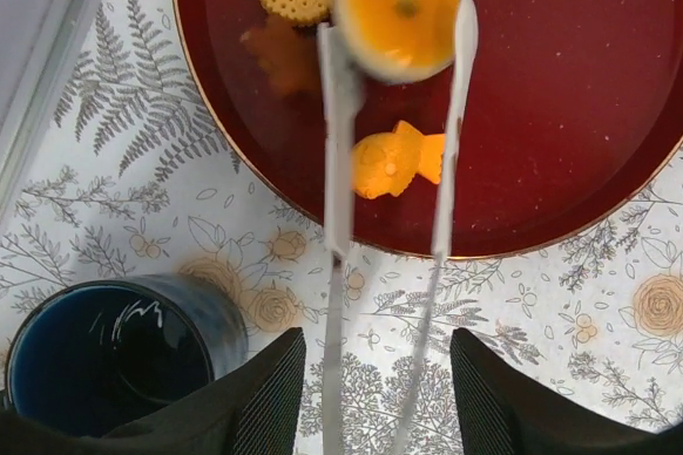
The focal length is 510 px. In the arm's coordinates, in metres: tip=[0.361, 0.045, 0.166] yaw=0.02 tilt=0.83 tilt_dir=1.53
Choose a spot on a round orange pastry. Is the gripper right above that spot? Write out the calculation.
Round orange pastry: at (393, 18)
Spot straight below the gripper: (367, 289)
Error right in the picture ≈ 0.011 m
Error up in the picture ≈ 0.136 m
Picture right, in the arm's axes = (cos(yaw), sin(yaw)) = (cos(0.02), sin(0.02)) = (1.000, 0.020)
Picture up, in the arm's axes = (-sin(yaw), cos(yaw)) = (-0.020, 1.000)
Move = error right × picture right + error up × picture up = 0.011 × (1.000, 0.020) + 0.136 × (-0.020, 1.000) = (0.008, 0.136) m
Goal = tip + move = (0.361, 0.045) + (0.008, 0.136) = (0.369, 0.181) m
Length of the move = √(0.008² + 0.136²) = 0.136 m
Lined up (within 0.02 m)? 0.136 ≥ 0.02, so no
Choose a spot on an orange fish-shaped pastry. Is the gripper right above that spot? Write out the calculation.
Orange fish-shaped pastry: at (397, 154)
Spot straight below the gripper: (367, 289)
Error right in the picture ≈ 0.016 m
Error up in the picture ≈ 0.076 m
Picture right, in the arm's axes = (cos(yaw), sin(yaw)) = (cos(0.02), sin(0.02)) = (1.000, 0.020)
Picture up, in the arm's axes = (-sin(yaw), cos(yaw)) = (-0.020, 1.000)
Move = error right × picture right + error up × picture up = 0.016 × (1.000, 0.020) + 0.076 × (-0.020, 1.000) = (0.014, 0.076) m
Goal = tip + move = (0.361, 0.045) + (0.014, 0.076) = (0.375, 0.121) m
Length of the move = √(0.014² + 0.076²) = 0.077 m
Lined up (within 0.02 m)? 0.077 ≥ 0.02, so no
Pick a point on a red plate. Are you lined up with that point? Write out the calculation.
Red plate: at (597, 62)
Spot straight below the gripper: (367, 289)
Error right in the picture ≈ 0.135 m
Error up in the picture ≈ 0.133 m
Picture right, in the arm's axes = (cos(yaw), sin(yaw)) = (cos(0.02), sin(0.02)) = (1.000, 0.020)
Picture up, in the arm's axes = (-sin(yaw), cos(yaw)) = (-0.020, 1.000)
Move = error right × picture right + error up × picture up = 0.135 × (1.000, 0.020) + 0.133 × (-0.020, 1.000) = (0.132, 0.136) m
Goal = tip + move = (0.361, 0.045) + (0.132, 0.136) = (0.493, 0.181) m
Length of the move = √(0.132² + 0.136²) = 0.190 m
Lined up (within 0.02 m)? 0.190 ≥ 0.02, so no
